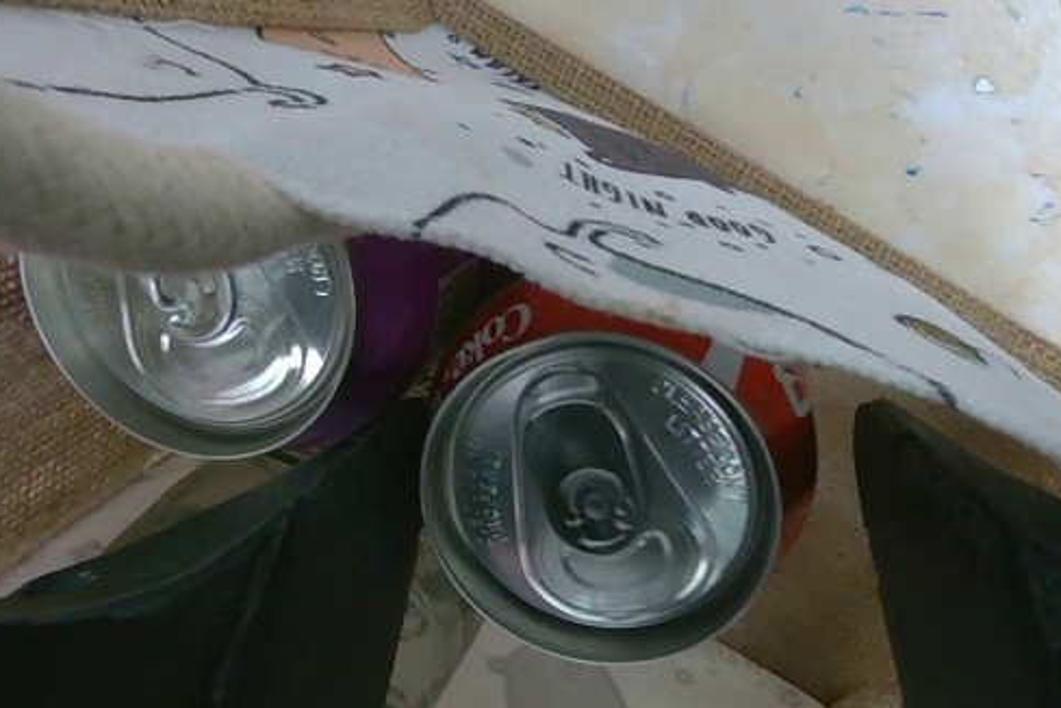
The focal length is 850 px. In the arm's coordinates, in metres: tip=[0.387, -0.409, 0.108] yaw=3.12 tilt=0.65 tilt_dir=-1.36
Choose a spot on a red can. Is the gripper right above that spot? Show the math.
Red can: pixel (602, 498)
Spot straight below the gripper: (645, 423)
Offset right in the picture ~ -0.001 m
Offset up in the picture ~ 0.000 m
Picture right, in the arm's axes = (cos(yaw), sin(yaw)) = (cos(3.12), sin(3.12)) = (-1.000, 0.022)
Picture up, in the arm's axes = (-sin(yaw), cos(yaw)) = (-0.022, -1.000)
Move = offset right * picture right + offset up * picture up = -0.001 * (-1.000, 0.022) + 0.000 * (-0.022, -1.000) = (0.001, 0.000) m
New position = tip + move = (0.387, -0.409) + (0.001, 0.000) = (0.388, -0.409) m
Distance to move = sqrt(0.001**2 + 0.000**2) = 0.001 m
Lined up (within 0.02 m)? 0.001 < 0.02, so yes
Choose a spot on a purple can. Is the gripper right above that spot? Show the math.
Purple can: pixel (192, 346)
Spot straight below the gripper: (645, 423)
Offset right in the picture ~ -0.063 m
Offset up in the picture ~ 0.020 m
Picture right, in the arm's axes = (cos(yaw), sin(yaw)) = (cos(3.12), sin(3.12)) = (-1.000, 0.022)
Picture up, in the arm's axes = (-sin(yaw), cos(yaw)) = (-0.022, -1.000)
Move = offset right * picture right + offset up * picture up = -0.063 * (-1.000, 0.022) + 0.020 * (-0.022, -1.000) = (0.063, -0.021) m
New position = tip + move = (0.387, -0.409) + (0.063, -0.021) = (0.450, -0.430) m
Distance to move = sqrt(0.063**2 + (-0.021)**2) = 0.066 m
Lined up (within 0.02 m)? 0.066 >= 0.02, so no
